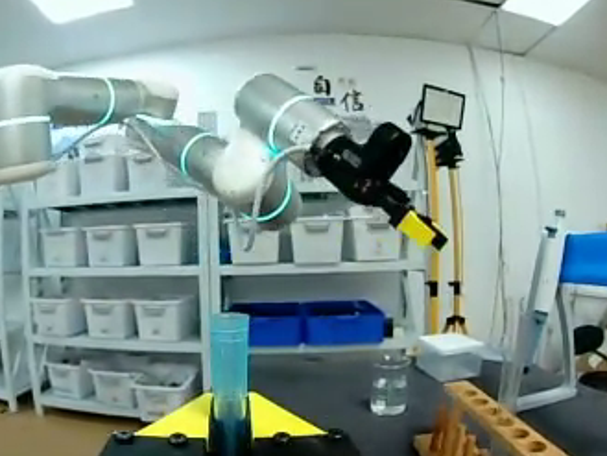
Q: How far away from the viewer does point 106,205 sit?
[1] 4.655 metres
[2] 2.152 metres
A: 2
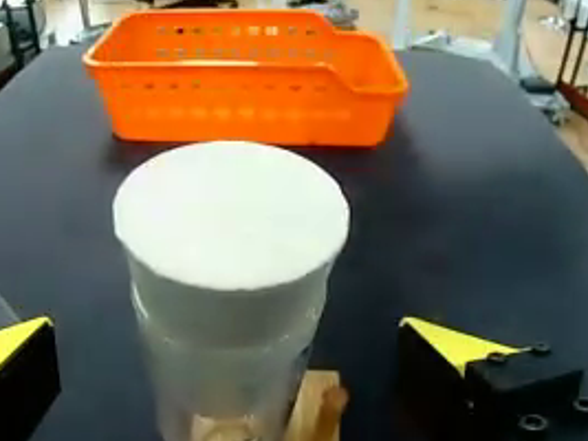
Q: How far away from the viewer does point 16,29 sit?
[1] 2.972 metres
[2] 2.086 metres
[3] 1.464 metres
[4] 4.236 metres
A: 2
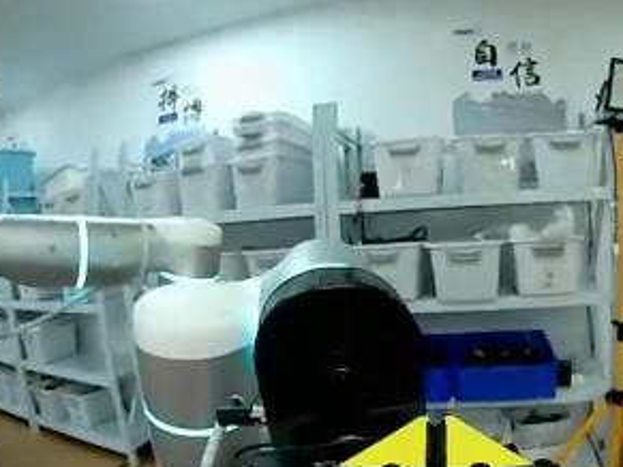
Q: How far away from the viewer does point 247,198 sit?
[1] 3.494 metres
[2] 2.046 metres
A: 2
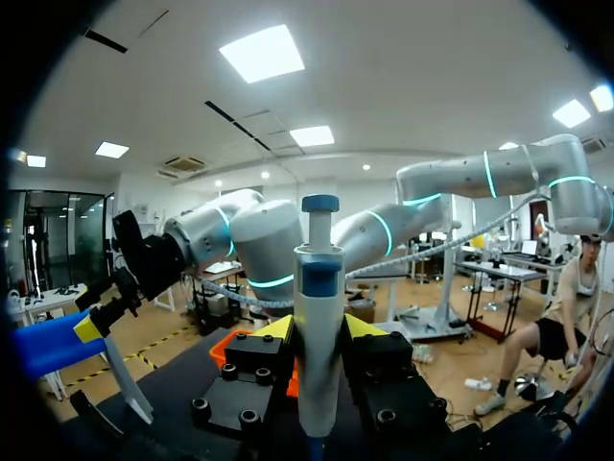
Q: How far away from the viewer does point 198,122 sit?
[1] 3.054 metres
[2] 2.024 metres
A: 2
